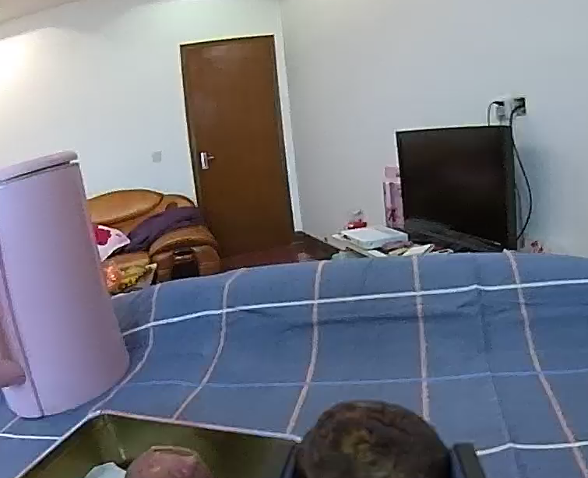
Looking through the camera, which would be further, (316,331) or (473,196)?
(473,196)

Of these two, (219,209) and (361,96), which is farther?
(219,209)

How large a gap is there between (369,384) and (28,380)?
11.30 inches

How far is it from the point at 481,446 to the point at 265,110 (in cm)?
436.3

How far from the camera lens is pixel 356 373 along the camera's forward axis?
0.35 meters

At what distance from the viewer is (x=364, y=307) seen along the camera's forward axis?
15.59 inches

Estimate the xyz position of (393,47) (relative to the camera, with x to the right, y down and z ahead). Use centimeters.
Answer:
(48.5, -104.1, 237.2)

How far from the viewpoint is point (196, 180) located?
4.26 metres

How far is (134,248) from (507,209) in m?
2.62

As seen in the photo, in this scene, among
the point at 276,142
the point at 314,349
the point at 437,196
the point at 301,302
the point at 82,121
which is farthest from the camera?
the point at 276,142

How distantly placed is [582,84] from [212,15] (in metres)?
3.67

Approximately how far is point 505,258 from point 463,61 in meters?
1.70

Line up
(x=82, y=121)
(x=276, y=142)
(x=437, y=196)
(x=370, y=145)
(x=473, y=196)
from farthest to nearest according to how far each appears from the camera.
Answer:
(x=276, y=142), (x=82, y=121), (x=370, y=145), (x=437, y=196), (x=473, y=196)

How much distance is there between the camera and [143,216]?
3.69m

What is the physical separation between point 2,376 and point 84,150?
13.317 feet

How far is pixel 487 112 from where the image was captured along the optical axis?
163.7cm

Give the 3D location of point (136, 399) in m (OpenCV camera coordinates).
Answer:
(-0.132, 0.124, 0.359)

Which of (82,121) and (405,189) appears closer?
(405,189)

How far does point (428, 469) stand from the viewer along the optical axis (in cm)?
9.3

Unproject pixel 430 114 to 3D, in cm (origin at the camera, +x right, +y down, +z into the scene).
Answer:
(61.8, -61.2, 215.0)

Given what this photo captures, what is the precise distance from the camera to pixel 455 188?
5.859 feet

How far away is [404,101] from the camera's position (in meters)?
2.37

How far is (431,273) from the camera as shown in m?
0.40
